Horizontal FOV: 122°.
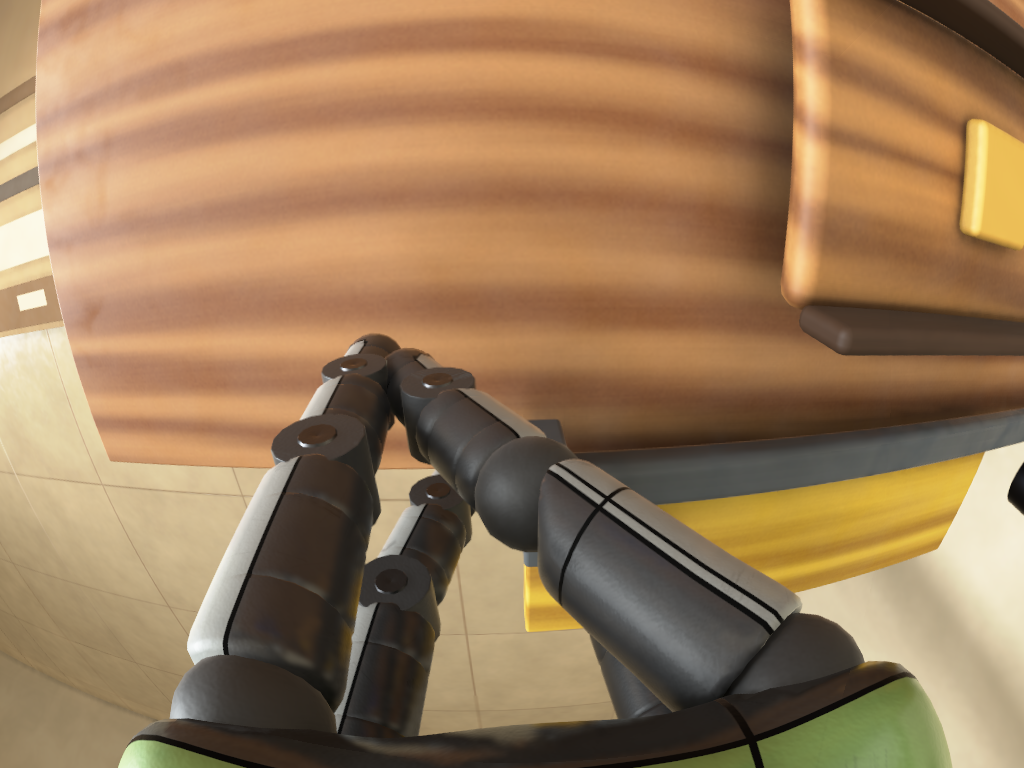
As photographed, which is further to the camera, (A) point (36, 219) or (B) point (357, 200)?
(A) point (36, 219)

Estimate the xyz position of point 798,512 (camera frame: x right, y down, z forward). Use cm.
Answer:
(15.0, 6.7, 21.6)

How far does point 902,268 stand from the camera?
0.455 feet

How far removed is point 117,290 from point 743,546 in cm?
33.6

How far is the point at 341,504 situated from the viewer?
67mm

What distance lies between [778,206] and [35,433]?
199.7 cm

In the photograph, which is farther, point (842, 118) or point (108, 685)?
point (108, 685)

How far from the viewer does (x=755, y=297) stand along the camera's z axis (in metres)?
0.19

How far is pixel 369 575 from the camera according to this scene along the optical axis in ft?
0.32

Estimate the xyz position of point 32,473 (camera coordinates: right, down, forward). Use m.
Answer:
(-1.805, 0.337, 1.150)

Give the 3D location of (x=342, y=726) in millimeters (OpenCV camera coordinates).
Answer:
(-28, 57, 63)

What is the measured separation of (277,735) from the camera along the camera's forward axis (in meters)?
0.03

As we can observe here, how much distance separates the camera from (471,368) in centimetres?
19.6

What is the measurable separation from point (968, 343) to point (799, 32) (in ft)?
0.42

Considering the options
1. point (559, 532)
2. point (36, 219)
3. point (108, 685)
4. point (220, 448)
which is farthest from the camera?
point (108, 685)

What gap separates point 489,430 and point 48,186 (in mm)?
255

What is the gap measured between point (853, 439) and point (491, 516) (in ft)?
0.66

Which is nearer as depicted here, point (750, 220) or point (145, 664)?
point (750, 220)

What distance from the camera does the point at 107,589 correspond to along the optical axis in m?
1.40

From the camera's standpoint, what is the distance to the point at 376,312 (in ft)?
0.60

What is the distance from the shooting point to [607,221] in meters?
0.17

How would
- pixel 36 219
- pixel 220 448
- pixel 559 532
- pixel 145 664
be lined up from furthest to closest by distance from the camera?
pixel 145 664 → pixel 36 219 → pixel 220 448 → pixel 559 532

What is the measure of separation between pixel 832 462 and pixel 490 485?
0.622 ft
